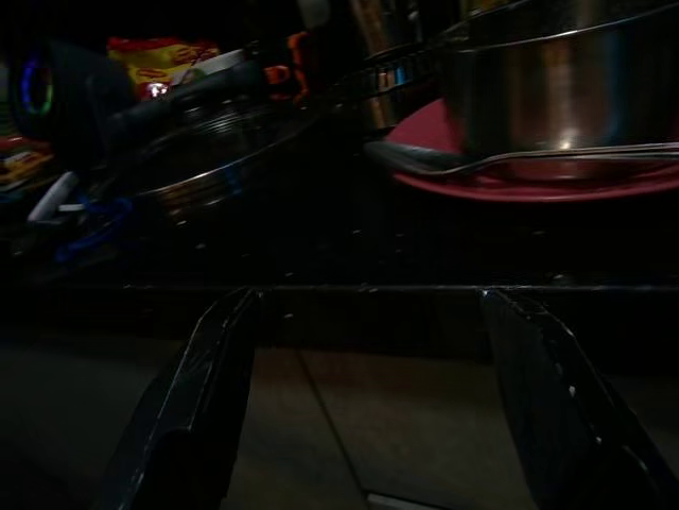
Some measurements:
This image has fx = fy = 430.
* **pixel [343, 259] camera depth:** 22cm
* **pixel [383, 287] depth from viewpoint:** 19cm
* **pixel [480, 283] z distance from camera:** 17cm
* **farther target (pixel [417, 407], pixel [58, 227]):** Pixel [58, 227]
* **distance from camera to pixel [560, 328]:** 8cm
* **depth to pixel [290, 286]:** 22cm
